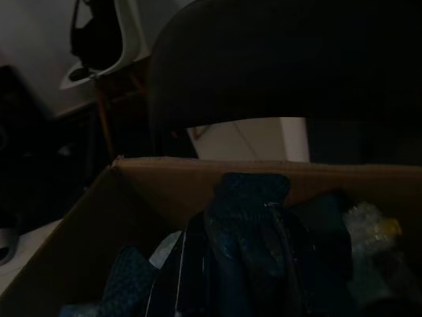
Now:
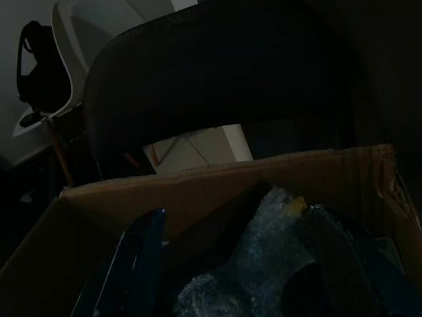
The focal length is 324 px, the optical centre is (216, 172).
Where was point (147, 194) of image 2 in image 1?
[207, 179]
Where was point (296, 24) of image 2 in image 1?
[412, 12]
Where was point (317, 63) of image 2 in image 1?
out of view
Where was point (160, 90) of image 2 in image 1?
[233, 67]
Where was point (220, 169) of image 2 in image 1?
[294, 167]
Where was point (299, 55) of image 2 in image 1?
[407, 50]
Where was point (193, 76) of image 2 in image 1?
[274, 57]
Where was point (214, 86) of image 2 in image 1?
[296, 72]
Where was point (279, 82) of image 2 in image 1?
[374, 79]
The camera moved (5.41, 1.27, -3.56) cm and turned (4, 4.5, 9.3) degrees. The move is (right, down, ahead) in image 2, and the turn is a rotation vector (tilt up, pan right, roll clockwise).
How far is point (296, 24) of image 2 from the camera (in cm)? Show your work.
Same point in image 1: (412, 12)
Lens distortion: small
Corrected for the turn = (412, 12) rotated by (-4, -4.5, -9.3) degrees = (349, 20)
Parallax in x = 349 - 296 = 53 px
Pixels from centre = 349 - 216 = 133 px
Depth = (focal length * move right - pixels from centre * move ahead) / parallax = (324 * 5.41 - 133 * (-3.56)) / 53 = (1752.84 - (-473.48)) / 53 = 2226.32 / 53 = 42.0 cm
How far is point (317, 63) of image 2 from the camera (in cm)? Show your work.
Same point in image 1: out of view, so can't triangulate
Depth by eye: about 42.6 cm
